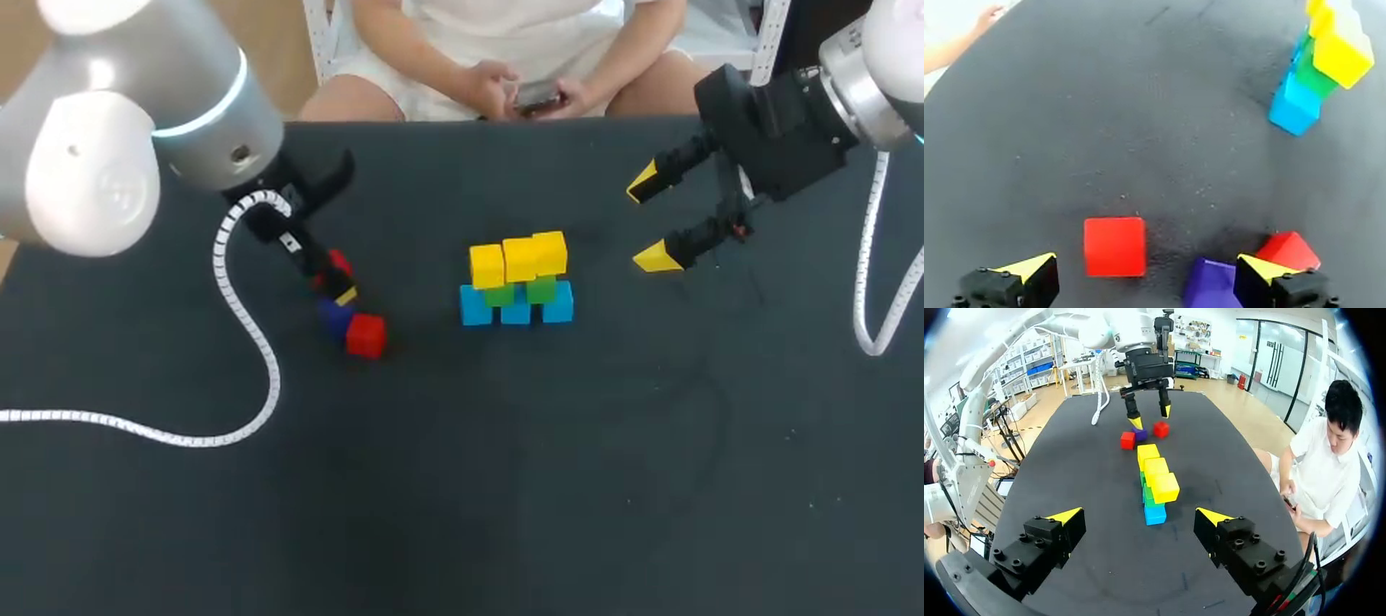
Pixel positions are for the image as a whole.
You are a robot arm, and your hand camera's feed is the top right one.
the red cube at (x=1115, y=245) span across ... 3.2cm
nearest pick (the purple cube at (x=1212, y=289), the table at (x=1110, y=58)) ... the purple cube
camera-to-red cube at (x=1115, y=245) distance ... 11.7cm
